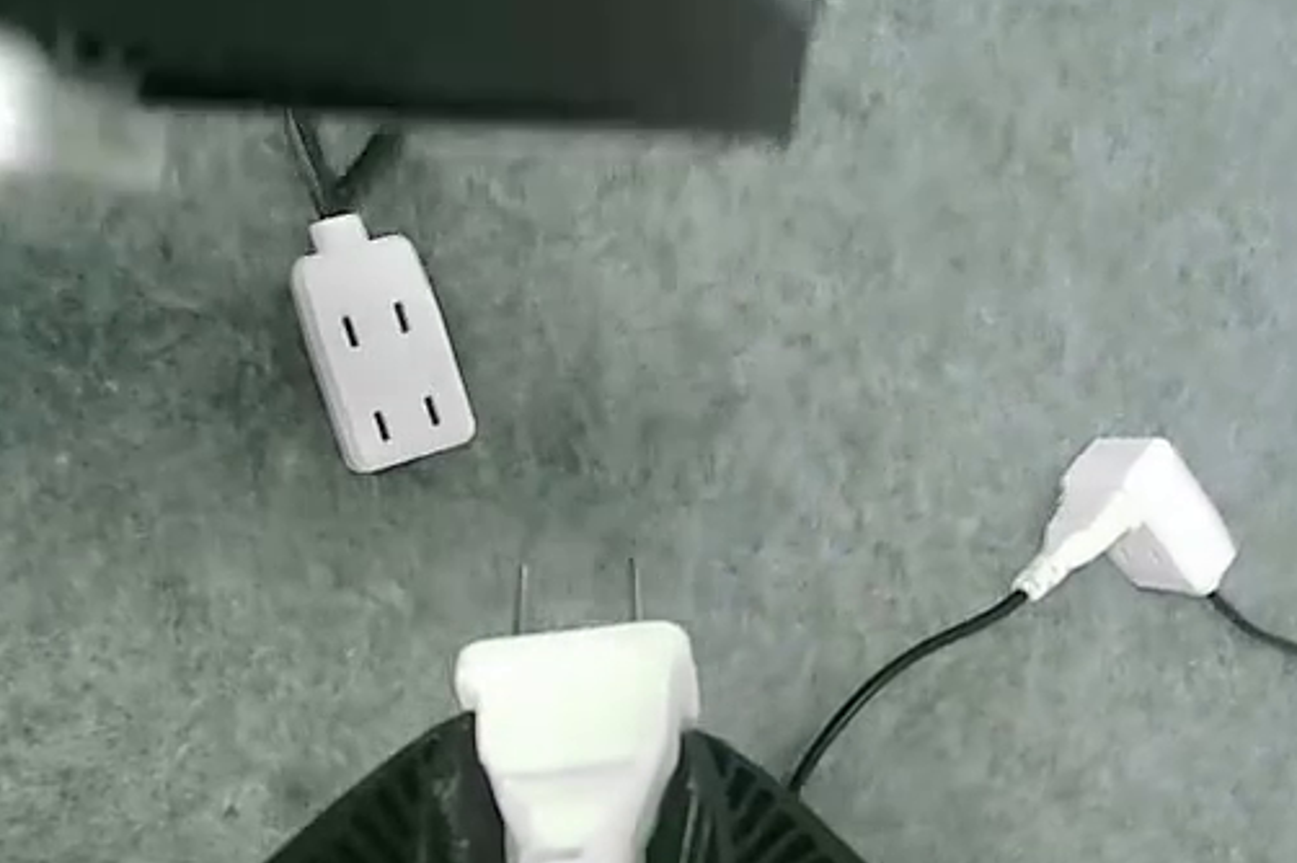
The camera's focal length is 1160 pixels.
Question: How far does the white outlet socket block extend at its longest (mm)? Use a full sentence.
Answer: The length of the white outlet socket block is about 57 mm.

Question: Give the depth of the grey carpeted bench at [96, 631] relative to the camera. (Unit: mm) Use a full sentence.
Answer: Looking through the camera, the grey carpeted bench is about 264 mm away.

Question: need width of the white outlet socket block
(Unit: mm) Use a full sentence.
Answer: In reality, the white outlet socket block is 30 mm wide.

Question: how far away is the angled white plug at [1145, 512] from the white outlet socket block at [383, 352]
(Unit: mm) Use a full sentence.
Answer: Going straight from the white outlet socket block to the angled white plug covers 212 mm.

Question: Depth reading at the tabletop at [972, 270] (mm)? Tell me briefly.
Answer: The depth at the tabletop is 336 mm.

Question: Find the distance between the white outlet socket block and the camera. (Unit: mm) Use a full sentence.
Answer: The white outlet socket block appears at a camera distance of 264 mm.

